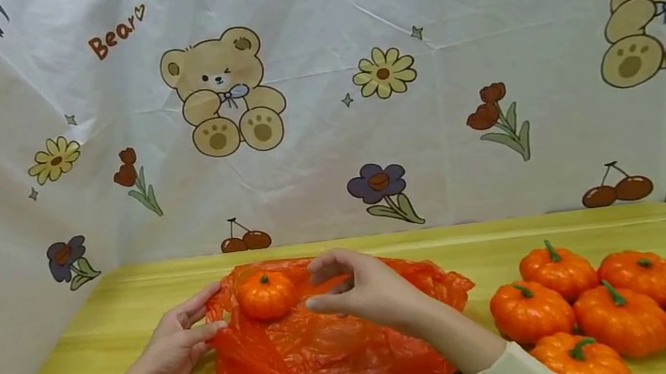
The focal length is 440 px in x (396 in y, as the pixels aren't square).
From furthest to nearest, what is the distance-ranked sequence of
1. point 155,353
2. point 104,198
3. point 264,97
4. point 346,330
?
point 104,198 → point 264,97 → point 346,330 → point 155,353

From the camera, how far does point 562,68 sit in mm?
676

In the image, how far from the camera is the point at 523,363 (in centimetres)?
40.8

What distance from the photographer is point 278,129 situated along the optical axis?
0.712 metres

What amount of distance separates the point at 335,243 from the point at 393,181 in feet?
0.504

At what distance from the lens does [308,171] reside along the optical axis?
74.5 cm

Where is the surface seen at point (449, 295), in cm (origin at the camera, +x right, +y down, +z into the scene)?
(13.8, 14.5, 58.3)

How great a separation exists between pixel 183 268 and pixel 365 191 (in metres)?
0.381

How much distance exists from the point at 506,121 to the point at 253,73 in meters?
0.394

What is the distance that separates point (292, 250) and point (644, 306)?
469 millimetres

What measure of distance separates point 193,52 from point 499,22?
0.436 meters

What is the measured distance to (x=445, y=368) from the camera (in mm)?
516

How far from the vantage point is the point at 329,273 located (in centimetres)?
55.6

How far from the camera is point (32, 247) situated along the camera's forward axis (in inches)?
23.60

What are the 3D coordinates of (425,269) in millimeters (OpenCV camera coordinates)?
(119, 119, 624)

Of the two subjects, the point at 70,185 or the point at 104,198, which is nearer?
the point at 70,185

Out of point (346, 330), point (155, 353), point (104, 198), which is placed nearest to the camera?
point (155, 353)

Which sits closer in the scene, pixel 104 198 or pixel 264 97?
pixel 264 97

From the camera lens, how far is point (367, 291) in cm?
46.7

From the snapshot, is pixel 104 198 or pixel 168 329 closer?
pixel 168 329

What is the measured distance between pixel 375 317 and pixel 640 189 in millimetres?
565

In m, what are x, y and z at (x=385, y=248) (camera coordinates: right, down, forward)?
(0.082, 0.110, 0.748)

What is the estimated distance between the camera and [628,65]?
68.4cm
